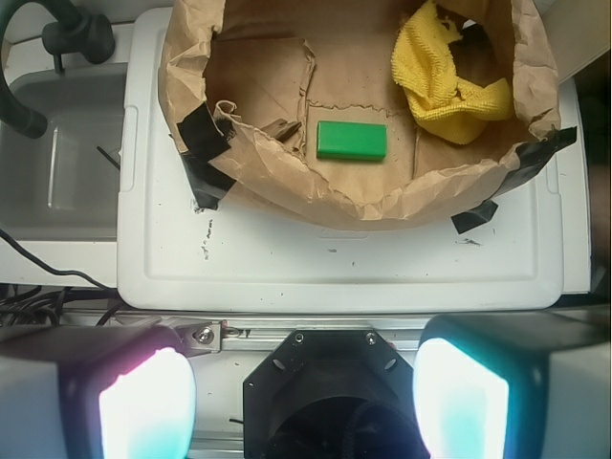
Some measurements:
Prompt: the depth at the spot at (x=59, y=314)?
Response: about 286 millimeters

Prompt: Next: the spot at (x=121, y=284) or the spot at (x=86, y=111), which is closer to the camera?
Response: the spot at (x=121, y=284)

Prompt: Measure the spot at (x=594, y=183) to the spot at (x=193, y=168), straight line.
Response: about 363 millimeters

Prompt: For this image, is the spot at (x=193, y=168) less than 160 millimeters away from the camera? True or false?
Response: false

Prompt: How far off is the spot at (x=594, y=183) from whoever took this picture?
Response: about 276 millimeters

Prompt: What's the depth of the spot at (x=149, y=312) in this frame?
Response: about 284 millimeters

